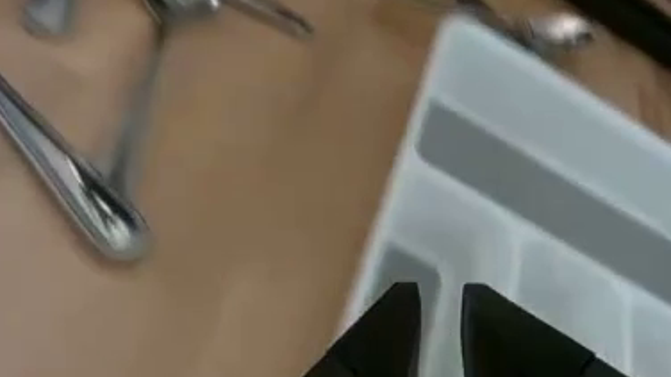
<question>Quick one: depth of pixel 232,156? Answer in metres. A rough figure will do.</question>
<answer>0.26 m</answer>
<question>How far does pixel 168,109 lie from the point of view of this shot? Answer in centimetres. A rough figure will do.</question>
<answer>26 cm</answer>
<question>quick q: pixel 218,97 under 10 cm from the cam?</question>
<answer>no</answer>
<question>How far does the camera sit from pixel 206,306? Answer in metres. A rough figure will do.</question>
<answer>0.22 m</answer>
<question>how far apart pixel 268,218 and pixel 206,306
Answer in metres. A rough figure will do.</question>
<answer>0.05 m</answer>
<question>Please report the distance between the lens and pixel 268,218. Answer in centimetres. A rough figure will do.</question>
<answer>25 cm</answer>
